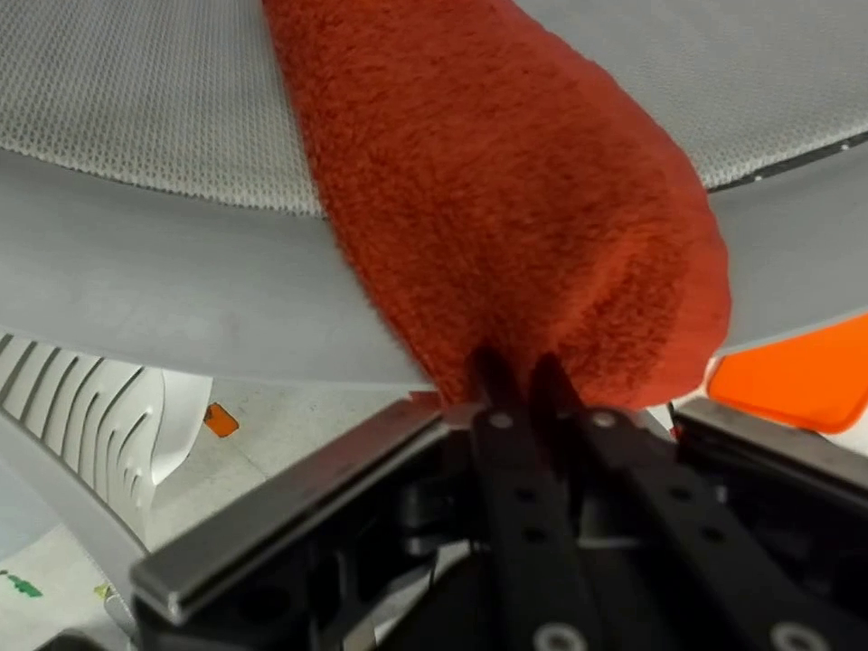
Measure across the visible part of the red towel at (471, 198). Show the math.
True span ≈ 9.1 cm
Edges: (338, 241), (666, 135)
Span in pixels = √((666 - 338)² + (241 - 135)²) = 345 px
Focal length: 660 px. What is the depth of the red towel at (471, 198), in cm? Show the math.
Depth = focal length · true span / span in pixels = 660 · 9.1 / 345 = 17.4 cm
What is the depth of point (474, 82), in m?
0.183
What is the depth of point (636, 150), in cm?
17.0
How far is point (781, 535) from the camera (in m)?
0.114
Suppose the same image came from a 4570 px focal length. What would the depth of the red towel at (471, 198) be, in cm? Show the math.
Depth = focal length · true span / span in pixels = 4570 · 9.1 / 345 = 120.5 cm
